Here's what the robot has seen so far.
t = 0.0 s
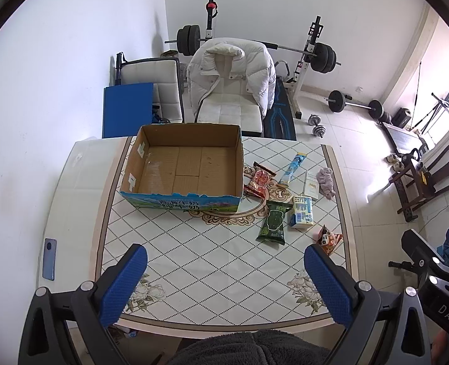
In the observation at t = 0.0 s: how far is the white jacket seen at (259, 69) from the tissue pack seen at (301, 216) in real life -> Between the tissue pack seen at (301, 216) and the white jacket seen at (259, 69), the distance is 99.9 centimetres.
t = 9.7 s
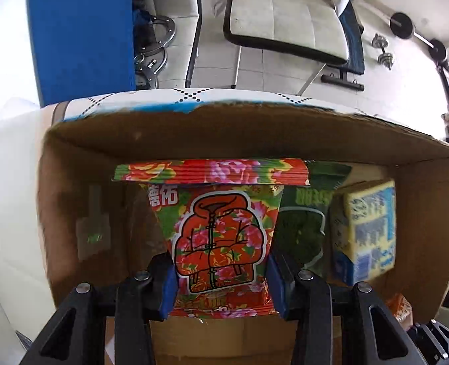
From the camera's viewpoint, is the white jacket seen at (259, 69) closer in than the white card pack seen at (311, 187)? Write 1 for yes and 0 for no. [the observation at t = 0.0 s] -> 0
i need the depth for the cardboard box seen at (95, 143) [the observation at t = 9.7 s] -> The depth of the cardboard box seen at (95, 143) is 10.3 centimetres.
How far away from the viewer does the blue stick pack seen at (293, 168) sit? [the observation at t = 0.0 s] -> The range from the camera to the blue stick pack seen at (293, 168) is 62.0 centimetres.
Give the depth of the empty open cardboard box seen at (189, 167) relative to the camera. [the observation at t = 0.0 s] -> Relative to the camera, the empty open cardboard box seen at (189, 167) sits at a depth of 61.8 centimetres.
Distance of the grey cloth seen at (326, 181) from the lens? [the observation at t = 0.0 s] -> The estimated depth of the grey cloth seen at (326, 181) from the camera is 59.1 centimetres.
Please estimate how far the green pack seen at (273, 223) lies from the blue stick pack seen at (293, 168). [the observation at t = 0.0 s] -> Straight-line distance, the green pack seen at (273, 223) to the blue stick pack seen at (293, 168): 21.7 centimetres.
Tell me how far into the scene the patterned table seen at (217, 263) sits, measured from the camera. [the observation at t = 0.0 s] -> Measured from the camera, the patterned table seen at (217, 263) is 48.3 centimetres away.
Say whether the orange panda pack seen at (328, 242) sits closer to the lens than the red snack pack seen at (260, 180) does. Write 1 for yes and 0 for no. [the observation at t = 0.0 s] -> 1
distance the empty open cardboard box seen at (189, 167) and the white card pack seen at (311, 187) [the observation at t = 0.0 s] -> The direct distance between the empty open cardboard box seen at (189, 167) and the white card pack seen at (311, 187) works out to 41.6 centimetres.
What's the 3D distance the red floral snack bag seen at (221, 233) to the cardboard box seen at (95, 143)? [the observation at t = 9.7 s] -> The distance from the red floral snack bag seen at (221, 233) to the cardboard box seen at (95, 143) is 9.1 centimetres.
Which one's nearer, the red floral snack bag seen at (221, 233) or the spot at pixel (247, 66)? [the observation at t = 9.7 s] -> In the comparison between the red floral snack bag seen at (221, 233) and the spot at pixel (247, 66), the closer to the camera is the red floral snack bag seen at (221, 233).
